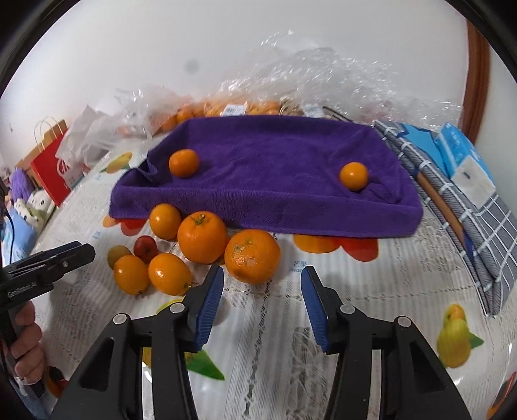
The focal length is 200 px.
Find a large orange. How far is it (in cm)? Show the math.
Pixel: (252, 254)
Edges: (242, 281), (261, 230)
Apparent size = sqrt((261 - 242)^2 + (281 - 230)^2) = 54 px
Actual size: about 3.9 cm
Distance from the camera = focal length * actual size / apparent size = 200 * 3.9 / 54 = 14.4 cm
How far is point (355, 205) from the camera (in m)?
0.153
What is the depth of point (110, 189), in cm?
25.2
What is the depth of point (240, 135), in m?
0.310
